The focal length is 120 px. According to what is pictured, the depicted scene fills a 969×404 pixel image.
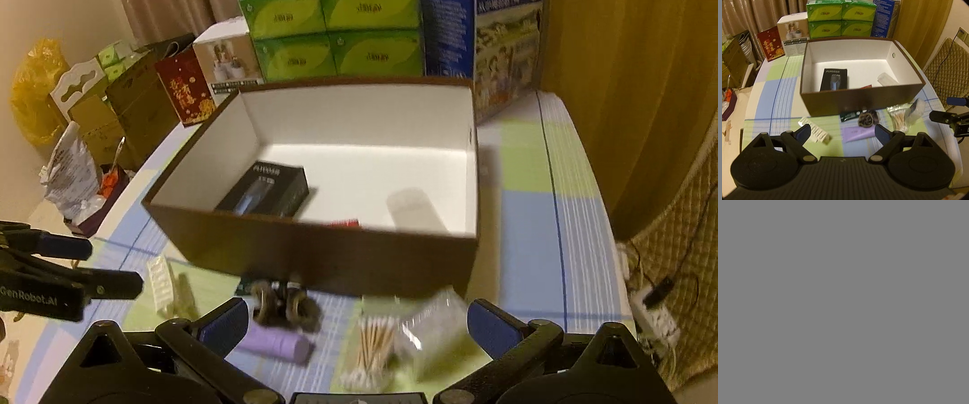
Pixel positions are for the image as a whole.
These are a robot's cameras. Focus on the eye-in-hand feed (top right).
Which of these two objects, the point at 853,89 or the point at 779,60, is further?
the point at 779,60

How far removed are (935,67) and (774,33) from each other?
1.11 metres

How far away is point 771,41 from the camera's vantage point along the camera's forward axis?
39.5 centimetres

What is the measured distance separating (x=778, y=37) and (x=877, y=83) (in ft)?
1.55

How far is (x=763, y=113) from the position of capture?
1.081 ft

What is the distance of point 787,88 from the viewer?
0.39 m

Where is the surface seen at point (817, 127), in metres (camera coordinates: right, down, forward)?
(-0.066, 0.074, 0.279)

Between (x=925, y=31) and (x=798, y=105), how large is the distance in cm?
94.2

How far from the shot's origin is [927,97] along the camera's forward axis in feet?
1.31

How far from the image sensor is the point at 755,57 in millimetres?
1226

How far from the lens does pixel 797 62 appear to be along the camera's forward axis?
0.47 m

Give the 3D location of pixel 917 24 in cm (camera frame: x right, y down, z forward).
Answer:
(50.0, -50.2, 53.2)

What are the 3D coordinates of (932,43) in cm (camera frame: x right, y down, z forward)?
(75.6, -46.4, 67.5)

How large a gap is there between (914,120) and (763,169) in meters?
0.36

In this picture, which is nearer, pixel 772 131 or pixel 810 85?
pixel 772 131

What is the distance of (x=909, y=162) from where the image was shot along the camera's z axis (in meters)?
0.05

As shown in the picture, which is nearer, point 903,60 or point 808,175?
point 808,175

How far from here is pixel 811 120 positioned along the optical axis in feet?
1.10

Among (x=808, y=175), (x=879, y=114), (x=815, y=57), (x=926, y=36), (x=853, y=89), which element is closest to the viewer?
(x=808, y=175)

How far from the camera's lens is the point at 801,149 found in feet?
0.23

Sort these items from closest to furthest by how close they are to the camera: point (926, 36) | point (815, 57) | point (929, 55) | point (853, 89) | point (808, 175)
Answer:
1. point (808, 175)
2. point (853, 89)
3. point (815, 57)
4. point (926, 36)
5. point (929, 55)

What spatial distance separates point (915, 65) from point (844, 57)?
15.01 inches

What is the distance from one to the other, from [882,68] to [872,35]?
0.18 meters
